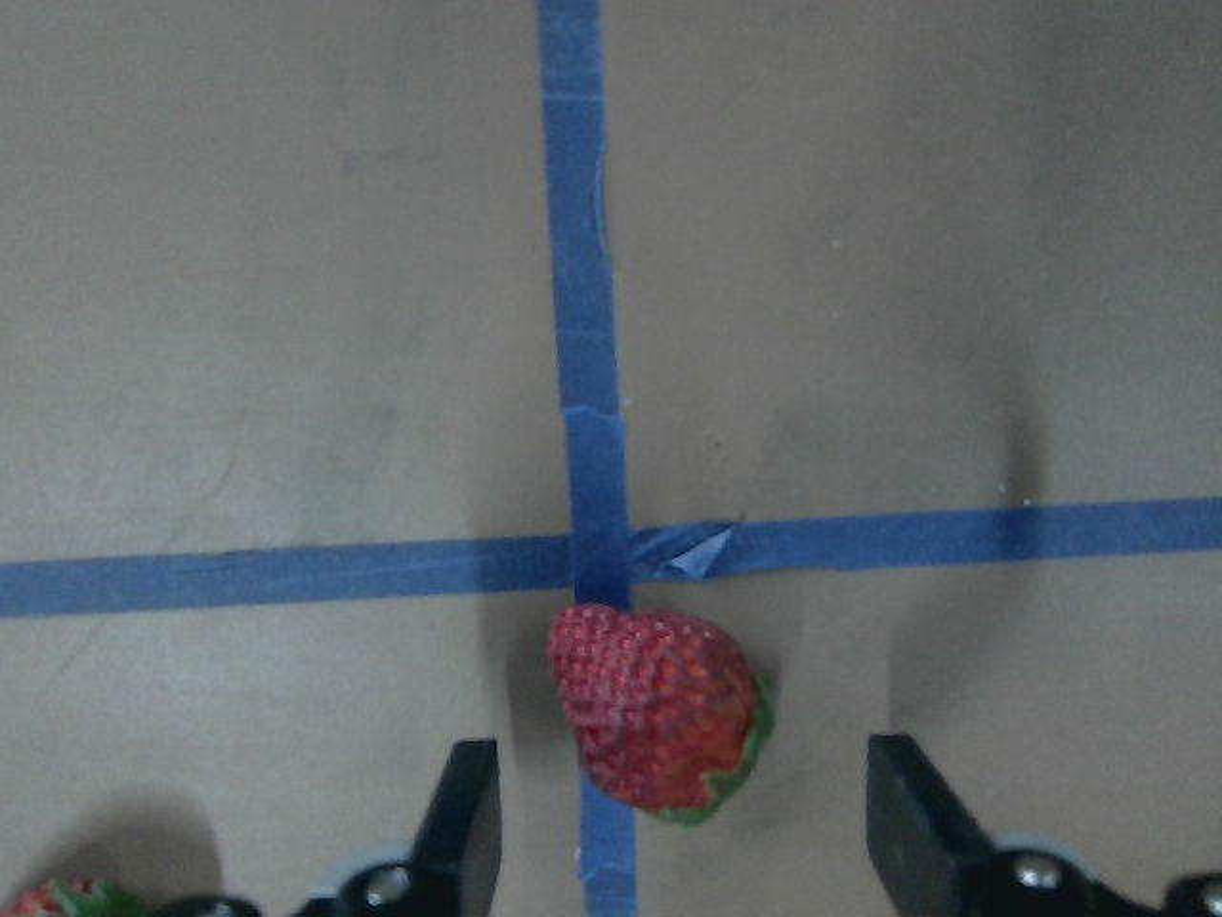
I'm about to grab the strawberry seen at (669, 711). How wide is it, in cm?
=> approximately 3.3 centimetres
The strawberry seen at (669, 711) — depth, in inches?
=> approximately 5.3 inches
